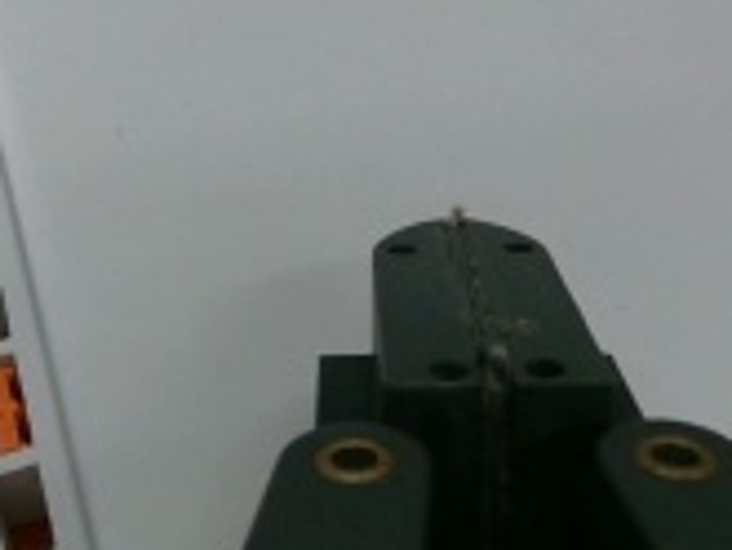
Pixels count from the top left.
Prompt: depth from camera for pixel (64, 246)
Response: 12.5 cm.

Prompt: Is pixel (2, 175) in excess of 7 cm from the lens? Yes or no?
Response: Yes.

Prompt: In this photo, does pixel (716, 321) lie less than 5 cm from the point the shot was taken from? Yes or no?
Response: No.

